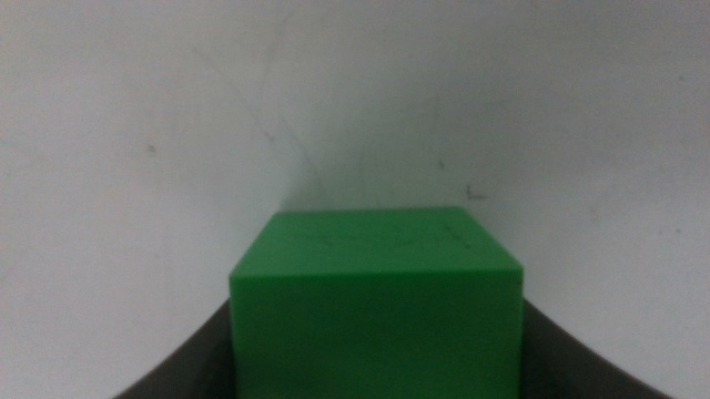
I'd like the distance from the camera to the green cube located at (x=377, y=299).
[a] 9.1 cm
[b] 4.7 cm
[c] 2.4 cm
a
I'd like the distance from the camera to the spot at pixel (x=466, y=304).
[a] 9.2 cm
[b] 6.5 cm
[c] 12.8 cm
a
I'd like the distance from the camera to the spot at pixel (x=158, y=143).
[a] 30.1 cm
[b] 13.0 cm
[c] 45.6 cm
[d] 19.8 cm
b
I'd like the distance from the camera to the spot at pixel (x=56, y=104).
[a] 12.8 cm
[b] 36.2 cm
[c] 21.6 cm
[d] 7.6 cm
a
